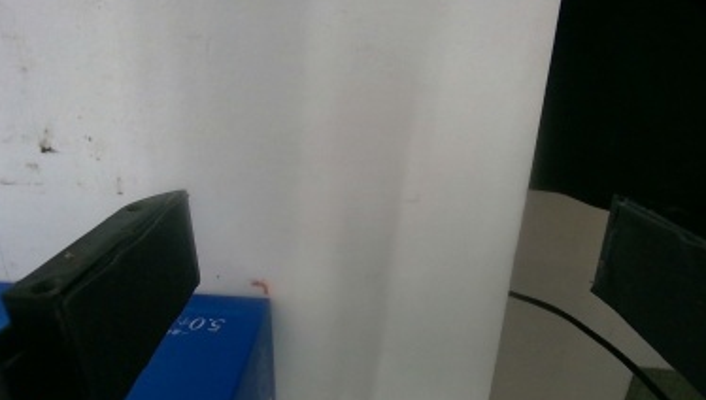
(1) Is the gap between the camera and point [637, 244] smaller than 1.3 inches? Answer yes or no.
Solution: No.
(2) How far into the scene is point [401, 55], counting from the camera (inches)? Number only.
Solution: 7.8
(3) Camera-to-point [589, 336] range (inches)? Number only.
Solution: 41.4
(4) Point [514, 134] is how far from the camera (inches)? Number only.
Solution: 8.2
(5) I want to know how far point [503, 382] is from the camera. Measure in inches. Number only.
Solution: 43.2
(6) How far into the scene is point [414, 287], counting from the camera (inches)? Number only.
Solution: 9.5
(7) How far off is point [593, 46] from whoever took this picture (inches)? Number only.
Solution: 12.6
